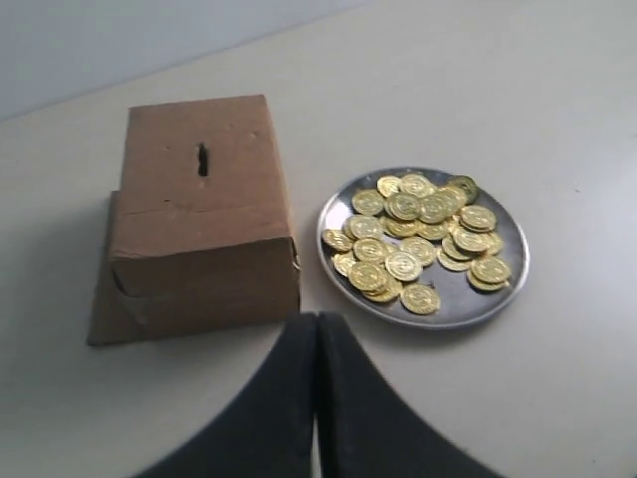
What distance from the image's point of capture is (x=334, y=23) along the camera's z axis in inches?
31.49

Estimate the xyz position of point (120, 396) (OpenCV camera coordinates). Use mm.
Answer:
(-154, 142, 391)

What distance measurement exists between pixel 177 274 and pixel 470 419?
245 millimetres

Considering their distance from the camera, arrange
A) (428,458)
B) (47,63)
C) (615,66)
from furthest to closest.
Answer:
(615,66)
(47,63)
(428,458)

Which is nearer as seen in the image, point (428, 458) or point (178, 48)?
point (428, 458)

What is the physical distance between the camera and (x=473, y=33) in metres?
0.764

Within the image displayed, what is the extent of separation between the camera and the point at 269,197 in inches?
15.34

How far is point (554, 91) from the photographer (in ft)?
2.144

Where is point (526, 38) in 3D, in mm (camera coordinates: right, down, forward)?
(317, -270, 747)

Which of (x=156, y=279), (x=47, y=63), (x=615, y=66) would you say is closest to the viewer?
(x=156, y=279)

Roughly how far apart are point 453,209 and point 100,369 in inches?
14.05

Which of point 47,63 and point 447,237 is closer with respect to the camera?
point 447,237

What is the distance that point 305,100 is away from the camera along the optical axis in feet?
2.162

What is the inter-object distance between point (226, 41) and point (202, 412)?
54.9cm

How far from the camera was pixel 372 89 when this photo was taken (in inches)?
26.39

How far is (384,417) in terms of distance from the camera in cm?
7.4

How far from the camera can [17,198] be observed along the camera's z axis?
21.58 inches

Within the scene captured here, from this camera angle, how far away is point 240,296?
0.398m

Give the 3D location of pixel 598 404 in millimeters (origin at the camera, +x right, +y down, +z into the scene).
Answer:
(214, 142, 375)

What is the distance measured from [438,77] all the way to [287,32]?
258 millimetres

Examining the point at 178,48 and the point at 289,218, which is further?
the point at 178,48

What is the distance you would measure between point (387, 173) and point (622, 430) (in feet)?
1.006

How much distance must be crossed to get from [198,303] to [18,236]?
0.245 meters
